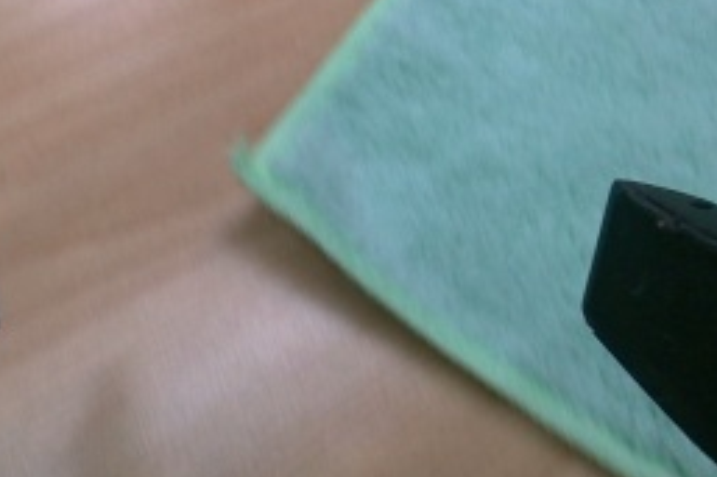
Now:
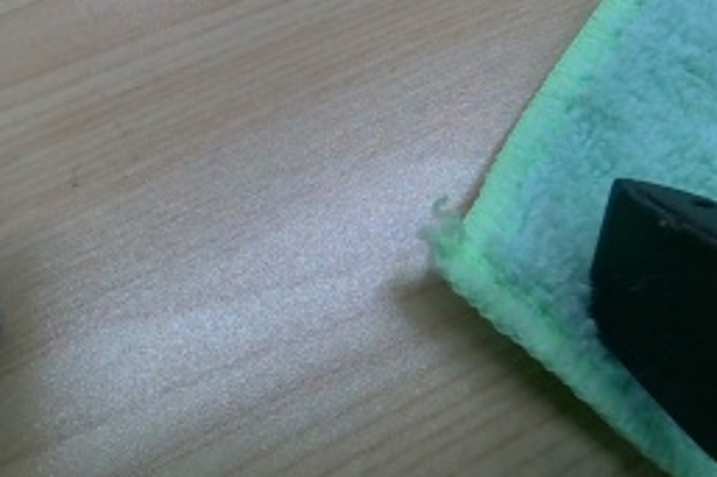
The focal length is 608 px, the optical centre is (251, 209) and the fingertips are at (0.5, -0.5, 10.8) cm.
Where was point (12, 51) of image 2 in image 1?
out of view
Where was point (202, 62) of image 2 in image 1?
[88, 92]
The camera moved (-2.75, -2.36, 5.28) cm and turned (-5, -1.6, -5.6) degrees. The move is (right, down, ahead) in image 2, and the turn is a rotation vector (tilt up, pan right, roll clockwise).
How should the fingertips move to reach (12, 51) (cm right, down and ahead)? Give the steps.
In image 1: out of view, so can't triangulate
Depth by eye ~ 11.4 cm
Right of the camera = (x - centre x) * depth / focal length = (12 - 251) * 11.4 / 608 = -4.5 cm
Down from the camera = (y - centre y) * depth / focal length = (51 - 209) * 11.4 / 608 = -3.0 cm
Offset = (right, down, depth) - fingertips = (-4.5, -3.0, 11.4) - (0.5, -0.5, 10.8) = (-5.0, -2.5, 0.6) cm
Would closing now pinch that exact spot? no
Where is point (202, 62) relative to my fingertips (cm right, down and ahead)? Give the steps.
In image 1: (88, 92)
Lens distortion: small
Without the rotation = (88, 92) rotated by (5, 1.6, 5.6) degrees = (118, 22)
Disparity in x = 118 - 202 = -84 px
Pixels from centre = 118 - 251 = -133 px
Depth = (focal length * move right - pixels from centre * move ahead) / disparity = (608 * (-2.75) - (-133) * 5.28) / (-84) = (-1672 - (-702.24)) / (-84) = -969.76 / (-84) = 11.5 cm
Right of the camera = (x - centre x) * depth / focal length = (202 - 251) * 11.5 / 608 = -0.9 cm
Down from the camera = (y - centre y) * depth / focal length = (62 - 209) * 11.5 / 608 = -2.8 cm
Offset = (right, down, depth) - fingertips = (-0.9, -2.8, 11.5) - (0.5, -0.5, 10.8) = (-1.4, -2.3, 0.7) cm
Would closing now pinch that exact spot? no
